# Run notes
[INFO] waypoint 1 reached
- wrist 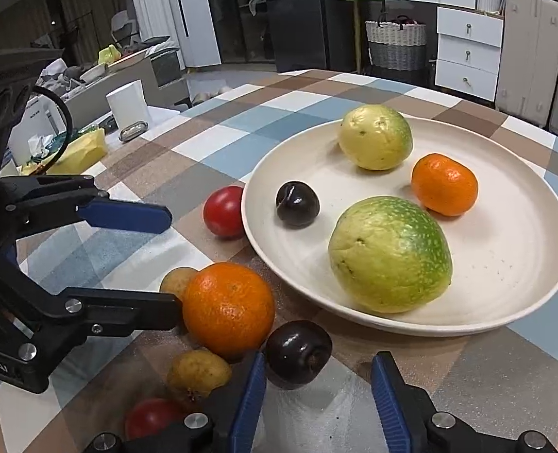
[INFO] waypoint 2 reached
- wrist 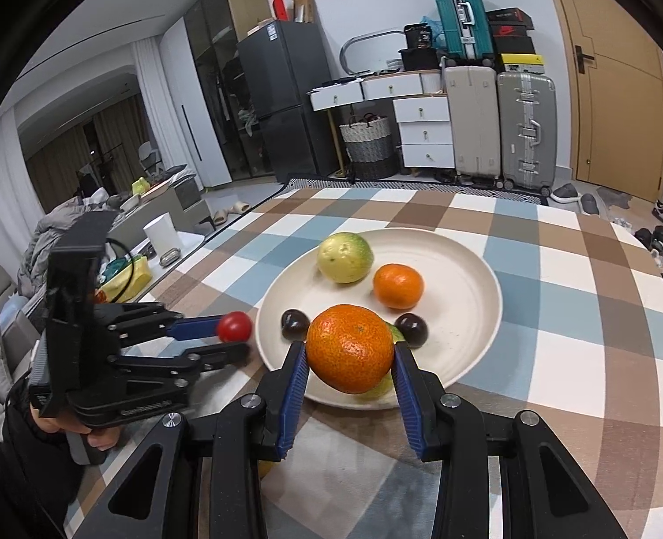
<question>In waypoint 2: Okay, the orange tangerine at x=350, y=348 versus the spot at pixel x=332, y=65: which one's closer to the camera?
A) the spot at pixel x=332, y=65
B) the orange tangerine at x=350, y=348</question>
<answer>B</answer>
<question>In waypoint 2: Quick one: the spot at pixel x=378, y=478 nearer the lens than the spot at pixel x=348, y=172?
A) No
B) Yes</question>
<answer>B</answer>
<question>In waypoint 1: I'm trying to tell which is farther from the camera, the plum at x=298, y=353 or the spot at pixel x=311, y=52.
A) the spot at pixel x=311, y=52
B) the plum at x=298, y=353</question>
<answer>A</answer>
